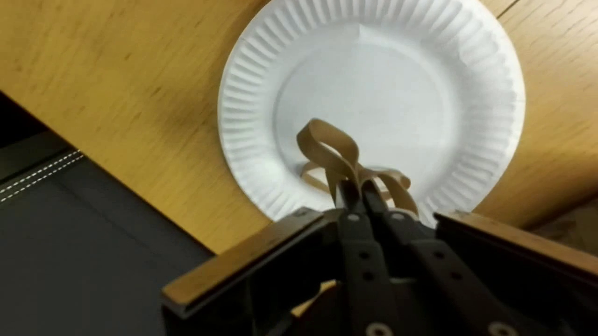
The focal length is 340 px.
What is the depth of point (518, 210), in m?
0.280
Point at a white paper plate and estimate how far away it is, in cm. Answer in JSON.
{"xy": [395, 68], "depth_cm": 25.2}
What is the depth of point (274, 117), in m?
0.283
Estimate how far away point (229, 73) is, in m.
0.263
